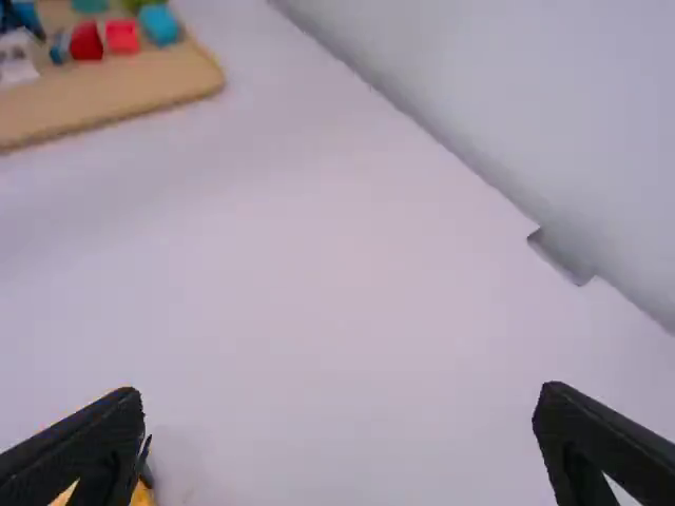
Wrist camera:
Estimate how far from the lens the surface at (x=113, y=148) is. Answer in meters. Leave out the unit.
0.394

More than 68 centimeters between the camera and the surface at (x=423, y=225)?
No

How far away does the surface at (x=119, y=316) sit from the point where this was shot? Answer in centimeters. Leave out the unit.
29.6

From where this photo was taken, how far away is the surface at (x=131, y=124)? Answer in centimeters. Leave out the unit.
41.7

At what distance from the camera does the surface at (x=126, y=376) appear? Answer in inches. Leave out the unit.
10.7

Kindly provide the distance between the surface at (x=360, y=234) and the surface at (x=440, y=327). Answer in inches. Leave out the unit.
4.2

